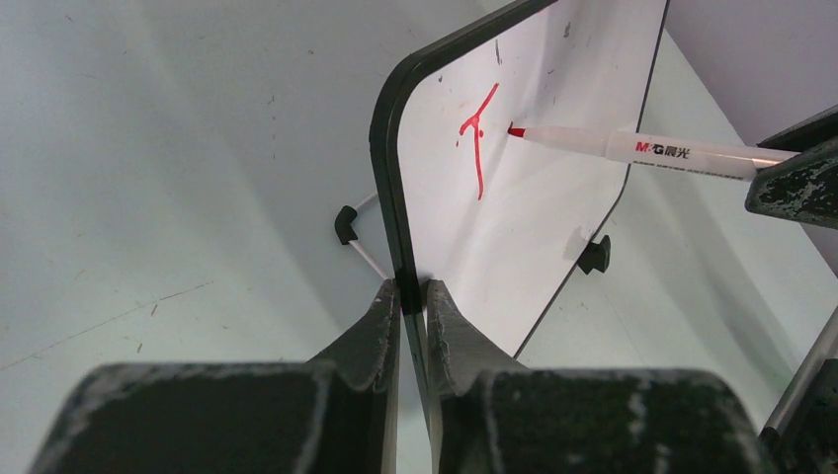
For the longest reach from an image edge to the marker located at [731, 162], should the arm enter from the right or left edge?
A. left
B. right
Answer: A.
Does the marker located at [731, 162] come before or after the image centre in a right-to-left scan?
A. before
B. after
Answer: A.
